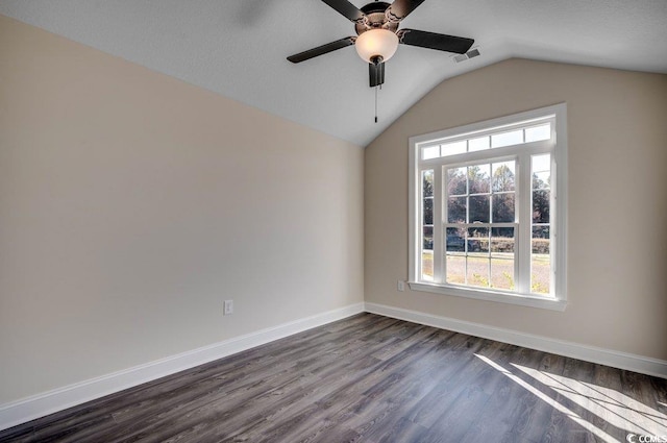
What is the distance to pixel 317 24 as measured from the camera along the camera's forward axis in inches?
96.3

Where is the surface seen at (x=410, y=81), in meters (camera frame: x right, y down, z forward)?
(0.84, -1.54, 3.45)

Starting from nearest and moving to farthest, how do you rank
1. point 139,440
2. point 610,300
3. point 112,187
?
point 139,440 → point 112,187 → point 610,300

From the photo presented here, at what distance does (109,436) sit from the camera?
1758 millimetres

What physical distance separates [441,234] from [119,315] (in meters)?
3.27

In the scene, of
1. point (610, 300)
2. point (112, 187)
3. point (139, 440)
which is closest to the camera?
point (139, 440)

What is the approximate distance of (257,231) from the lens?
3.14m

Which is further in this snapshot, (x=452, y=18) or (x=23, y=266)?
(x=452, y=18)

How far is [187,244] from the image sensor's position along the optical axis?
2619mm

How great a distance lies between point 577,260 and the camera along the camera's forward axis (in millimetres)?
2840

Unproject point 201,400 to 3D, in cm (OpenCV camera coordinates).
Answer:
(-89, 121, 213)

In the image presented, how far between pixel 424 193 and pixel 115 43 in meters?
3.34

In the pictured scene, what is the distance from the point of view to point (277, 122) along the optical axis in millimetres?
3344

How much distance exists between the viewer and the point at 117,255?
2240 millimetres

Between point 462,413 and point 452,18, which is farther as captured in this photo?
point 452,18

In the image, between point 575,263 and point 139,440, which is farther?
point 575,263

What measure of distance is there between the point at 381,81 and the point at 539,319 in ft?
8.72

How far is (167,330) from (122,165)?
1.31 metres

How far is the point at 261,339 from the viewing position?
3.15 meters

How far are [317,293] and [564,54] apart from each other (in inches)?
132

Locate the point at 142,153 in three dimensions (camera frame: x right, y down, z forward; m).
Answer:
(-1.45, -0.51, 2.38)

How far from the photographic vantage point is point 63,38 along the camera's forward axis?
6.68 feet

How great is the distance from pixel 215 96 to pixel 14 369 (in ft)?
7.78
